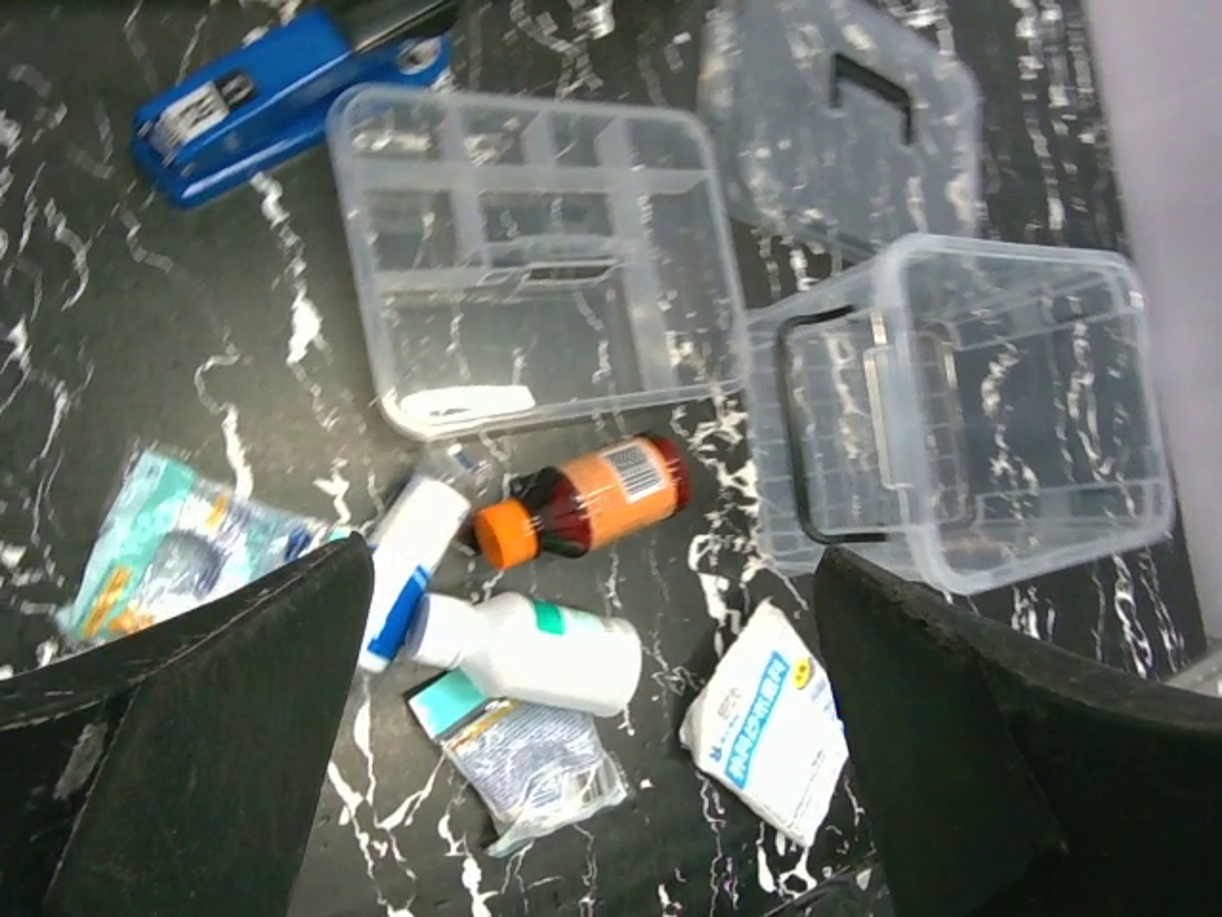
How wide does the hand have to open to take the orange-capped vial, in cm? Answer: 4.0
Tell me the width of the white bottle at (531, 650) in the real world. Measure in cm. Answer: 4.2
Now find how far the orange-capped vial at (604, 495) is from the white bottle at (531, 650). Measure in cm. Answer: 7.4
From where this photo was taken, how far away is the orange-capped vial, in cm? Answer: 33.7
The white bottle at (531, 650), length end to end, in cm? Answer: 10.2
